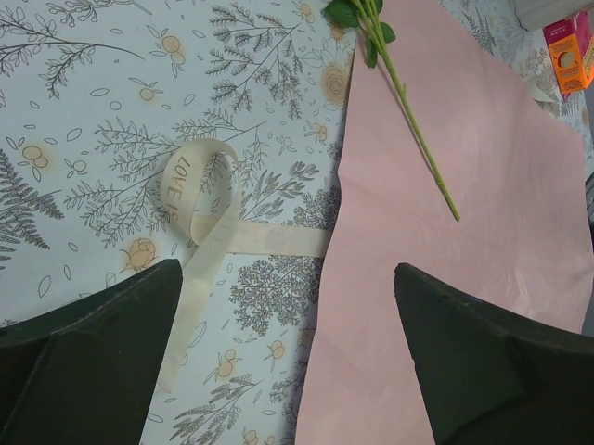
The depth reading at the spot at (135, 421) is 0.108 meters.
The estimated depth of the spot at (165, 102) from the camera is 0.249 meters.
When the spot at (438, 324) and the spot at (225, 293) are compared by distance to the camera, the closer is the spot at (438, 324).
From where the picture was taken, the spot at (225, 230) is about 0.258 meters away.
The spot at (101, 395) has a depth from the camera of 0.088 meters.
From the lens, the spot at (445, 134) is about 0.446 meters away.
